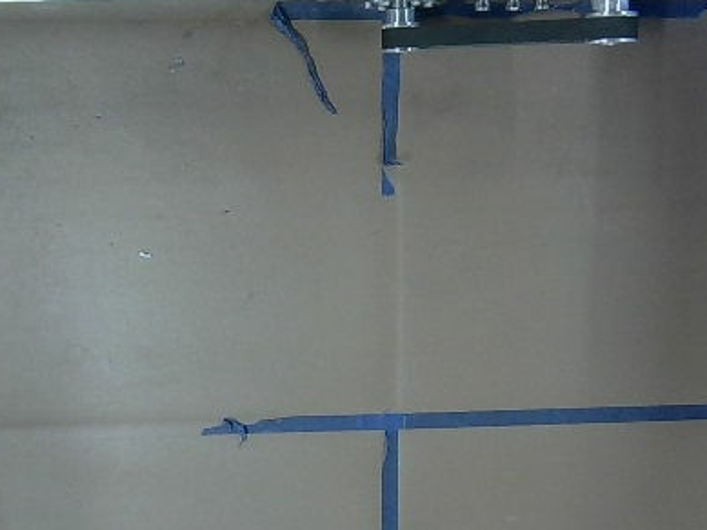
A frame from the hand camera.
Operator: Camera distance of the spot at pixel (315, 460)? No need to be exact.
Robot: Depth: 52 cm.
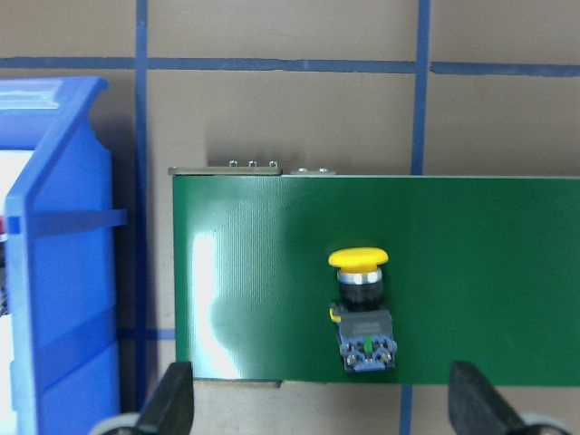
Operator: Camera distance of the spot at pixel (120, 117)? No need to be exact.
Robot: Depth: 37 cm.
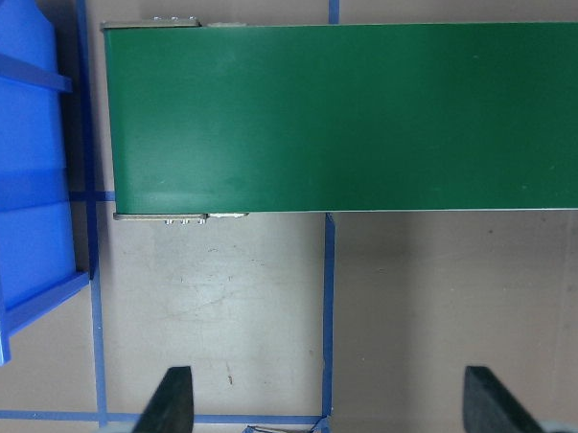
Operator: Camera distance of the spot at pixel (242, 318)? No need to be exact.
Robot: Depth: 46 cm.
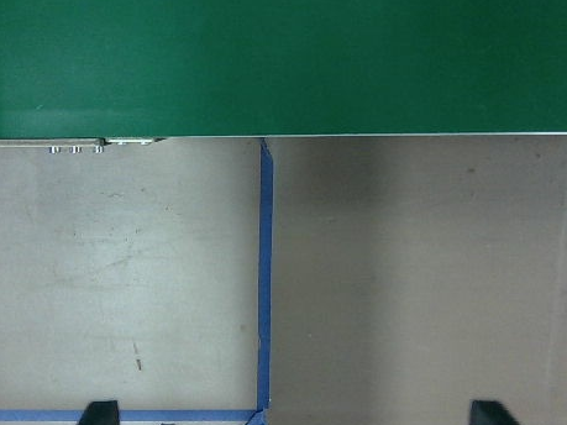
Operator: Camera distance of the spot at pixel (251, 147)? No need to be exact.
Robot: Depth: 44 cm.
